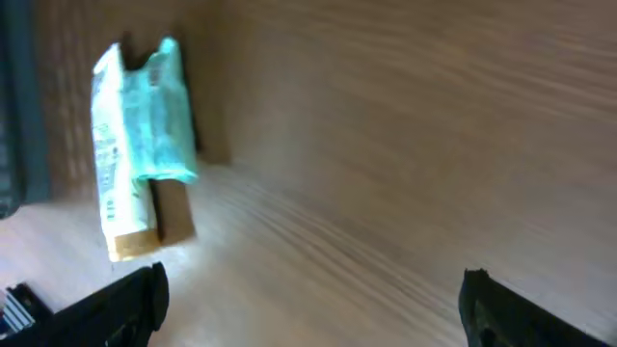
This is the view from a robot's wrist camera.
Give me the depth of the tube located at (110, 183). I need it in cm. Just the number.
30.9
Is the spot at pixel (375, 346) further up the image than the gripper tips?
no
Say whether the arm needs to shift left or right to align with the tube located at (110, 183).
left
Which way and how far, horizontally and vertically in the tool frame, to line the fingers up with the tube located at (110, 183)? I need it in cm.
left: 19.5 and down: 6.7
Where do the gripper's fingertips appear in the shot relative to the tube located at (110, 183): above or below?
below
